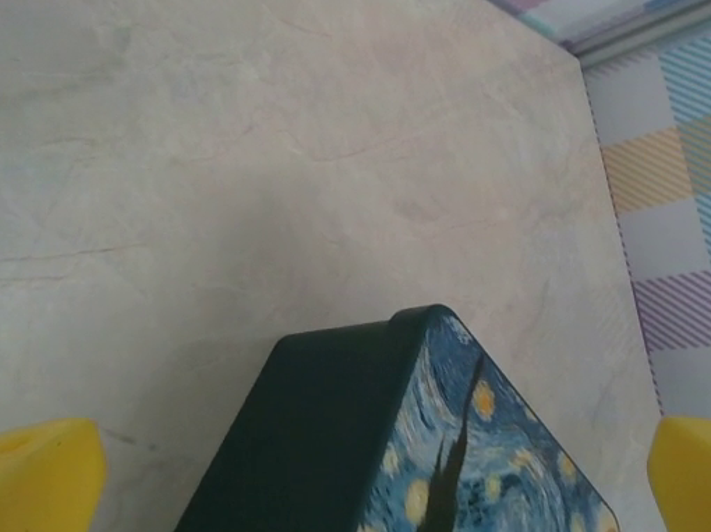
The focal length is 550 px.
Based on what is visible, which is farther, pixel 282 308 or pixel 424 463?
pixel 282 308

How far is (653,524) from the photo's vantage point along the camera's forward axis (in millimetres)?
523

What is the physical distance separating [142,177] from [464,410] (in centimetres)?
13.4

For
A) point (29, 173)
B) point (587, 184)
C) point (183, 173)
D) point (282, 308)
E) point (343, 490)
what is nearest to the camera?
point (343, 490)

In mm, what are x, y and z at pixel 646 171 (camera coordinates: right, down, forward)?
(358, -116, 656)

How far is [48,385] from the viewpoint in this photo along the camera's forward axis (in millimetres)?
157

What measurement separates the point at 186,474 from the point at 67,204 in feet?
0.311

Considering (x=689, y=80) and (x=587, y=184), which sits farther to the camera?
(x=689, y=80)

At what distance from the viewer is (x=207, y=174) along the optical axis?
0.210m

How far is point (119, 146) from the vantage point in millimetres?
185

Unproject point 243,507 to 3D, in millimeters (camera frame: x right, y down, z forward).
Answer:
(-33, 71, 163)

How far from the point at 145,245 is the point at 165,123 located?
1.87 inches

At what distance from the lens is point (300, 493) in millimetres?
151

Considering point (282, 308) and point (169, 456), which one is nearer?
point (169, 456)

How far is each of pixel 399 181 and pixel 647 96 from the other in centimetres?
50.2

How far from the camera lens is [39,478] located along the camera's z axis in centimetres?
8.0

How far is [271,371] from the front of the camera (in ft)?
0.685

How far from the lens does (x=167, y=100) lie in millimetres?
202

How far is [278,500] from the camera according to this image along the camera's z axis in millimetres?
155

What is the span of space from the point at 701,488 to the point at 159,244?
167 mm

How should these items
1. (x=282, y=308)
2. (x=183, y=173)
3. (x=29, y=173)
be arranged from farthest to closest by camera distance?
(x=282, y=308) > (x=183, y=173) > (x=29, y=173)

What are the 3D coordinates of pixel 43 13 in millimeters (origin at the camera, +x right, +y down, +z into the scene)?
(-100, -81, 173)

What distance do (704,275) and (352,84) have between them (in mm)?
542
